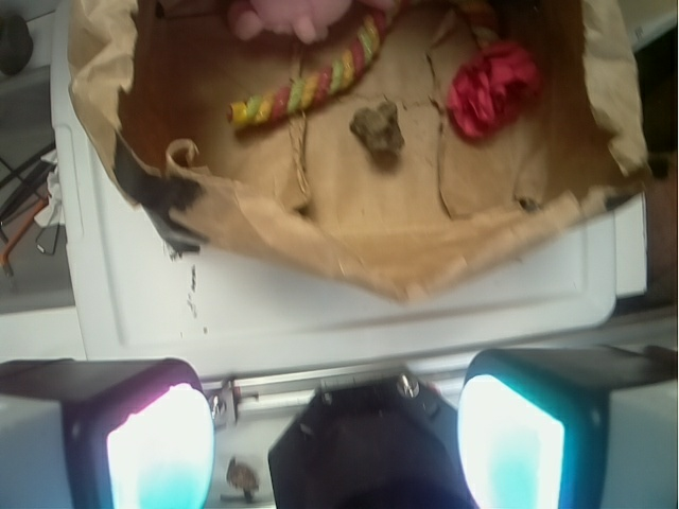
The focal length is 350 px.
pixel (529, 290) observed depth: 270 millimetres
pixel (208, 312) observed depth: 261 millimetres
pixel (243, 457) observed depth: 294 millimetres
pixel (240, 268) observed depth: 261 millimetres
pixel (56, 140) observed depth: 250 millimetres
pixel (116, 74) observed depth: 132 millimetres
